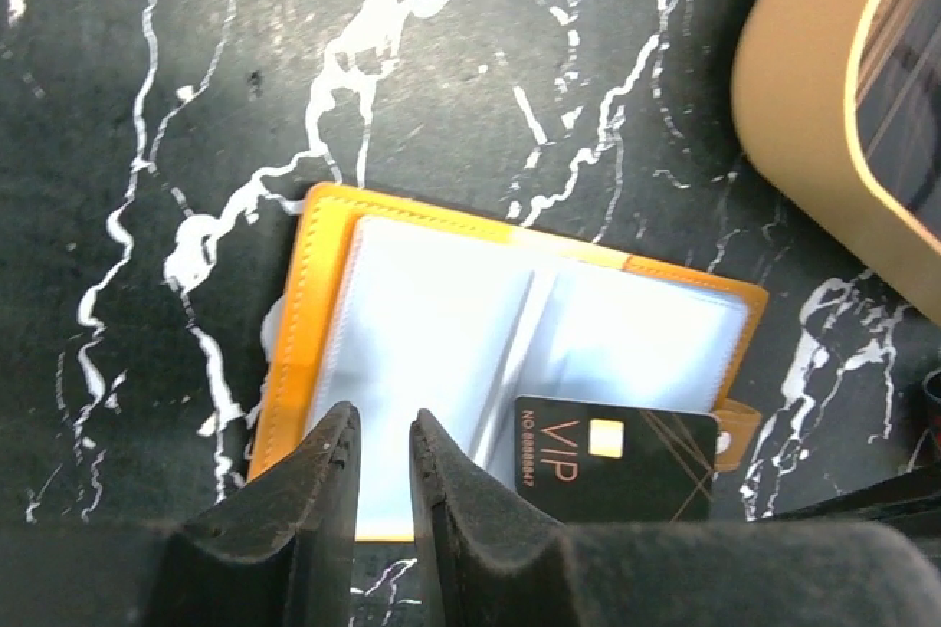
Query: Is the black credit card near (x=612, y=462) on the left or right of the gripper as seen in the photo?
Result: right
